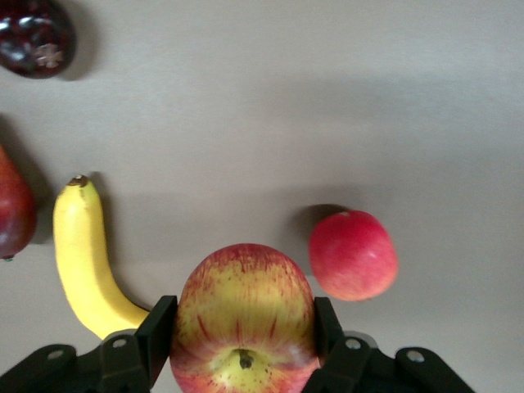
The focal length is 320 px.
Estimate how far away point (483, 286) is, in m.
0.347
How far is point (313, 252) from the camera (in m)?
0.273
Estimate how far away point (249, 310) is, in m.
0.122
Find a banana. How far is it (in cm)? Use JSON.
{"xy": [97, 300], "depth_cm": 29.3}
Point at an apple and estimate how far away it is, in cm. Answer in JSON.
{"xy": [244, 329], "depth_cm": 12.0}
